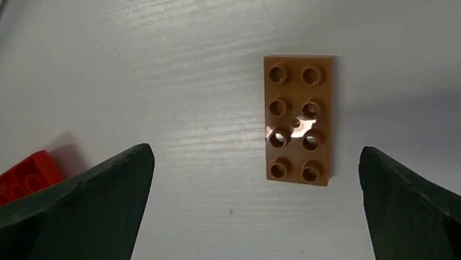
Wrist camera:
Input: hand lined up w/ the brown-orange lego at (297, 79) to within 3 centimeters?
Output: Yes
